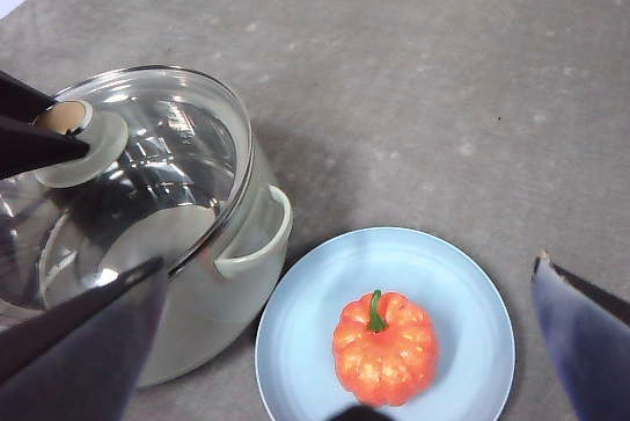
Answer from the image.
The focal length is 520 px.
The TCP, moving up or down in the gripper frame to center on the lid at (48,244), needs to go 15.2 centimeters down.
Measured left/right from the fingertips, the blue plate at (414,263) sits 5.6 centimeters right.
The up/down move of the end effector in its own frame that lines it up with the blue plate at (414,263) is 17.2 centimeters down.
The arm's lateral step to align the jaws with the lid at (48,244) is 26.3 centimeters left.
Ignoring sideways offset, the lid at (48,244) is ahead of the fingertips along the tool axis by 28.7 centimeters.
